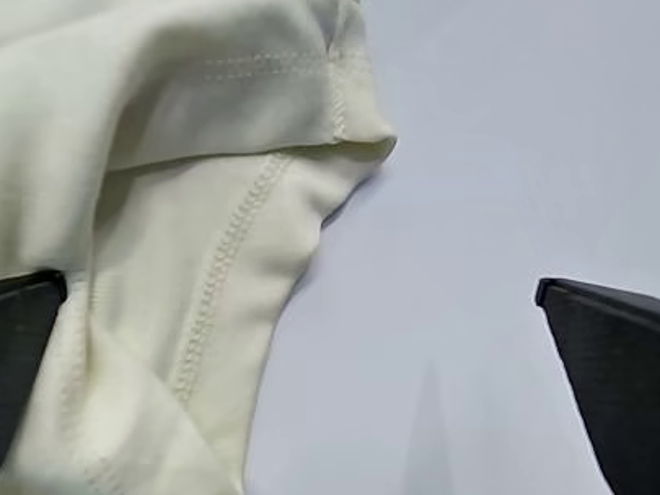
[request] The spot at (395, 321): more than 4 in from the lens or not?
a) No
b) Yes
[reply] b) Yes
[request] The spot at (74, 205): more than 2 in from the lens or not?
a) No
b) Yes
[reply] b) Yes
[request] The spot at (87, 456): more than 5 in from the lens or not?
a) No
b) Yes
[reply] a) No
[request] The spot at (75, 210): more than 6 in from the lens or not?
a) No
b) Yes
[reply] a) No
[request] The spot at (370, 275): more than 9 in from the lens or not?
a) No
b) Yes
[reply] a) No
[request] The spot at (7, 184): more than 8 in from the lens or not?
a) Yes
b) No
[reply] b) No
